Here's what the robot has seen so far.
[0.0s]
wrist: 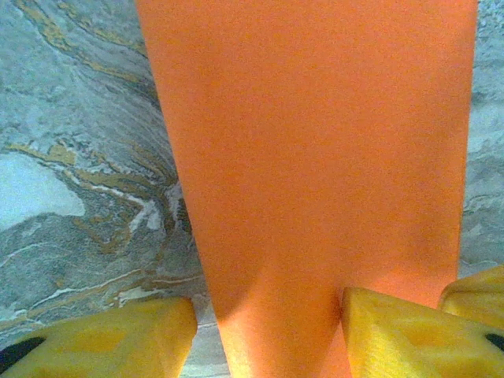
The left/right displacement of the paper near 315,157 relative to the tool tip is 15 mm right.
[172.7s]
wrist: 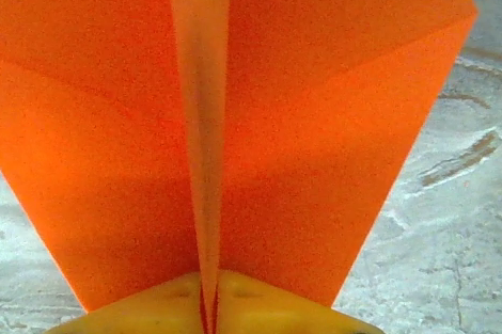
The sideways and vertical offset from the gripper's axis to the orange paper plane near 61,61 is 27 mm left and 51 mm up.
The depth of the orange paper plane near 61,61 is 75 mm.
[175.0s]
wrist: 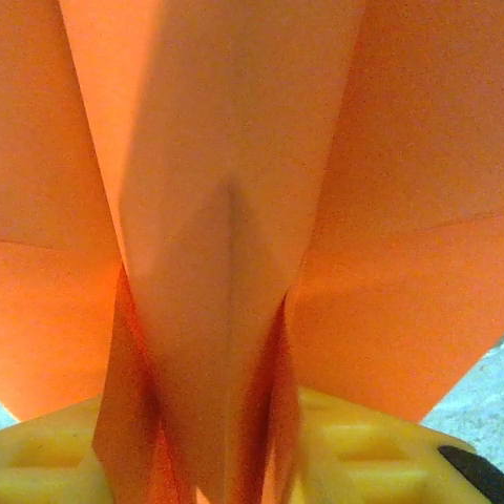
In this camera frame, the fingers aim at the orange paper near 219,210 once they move up.
